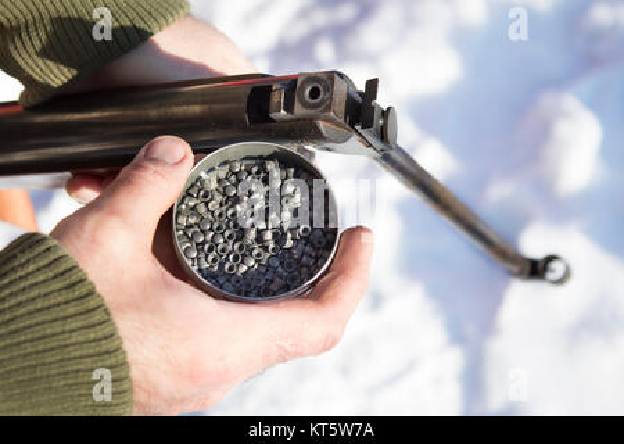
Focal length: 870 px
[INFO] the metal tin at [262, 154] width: 62 mm
